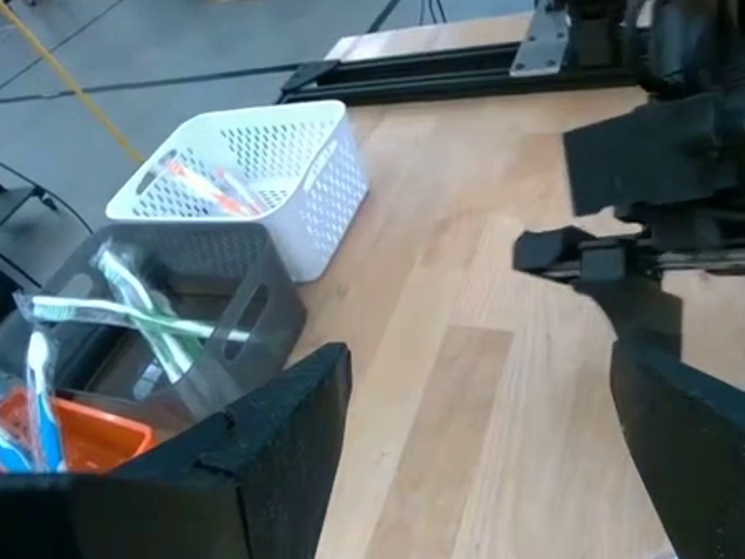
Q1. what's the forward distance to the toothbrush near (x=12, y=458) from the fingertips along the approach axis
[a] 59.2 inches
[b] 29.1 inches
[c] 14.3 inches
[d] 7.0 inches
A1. d

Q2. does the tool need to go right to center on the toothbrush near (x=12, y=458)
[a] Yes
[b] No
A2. b

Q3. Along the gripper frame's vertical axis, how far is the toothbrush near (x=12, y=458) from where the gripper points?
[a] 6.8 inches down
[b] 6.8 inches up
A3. a

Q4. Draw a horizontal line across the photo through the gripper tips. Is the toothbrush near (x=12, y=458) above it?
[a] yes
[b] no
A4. b

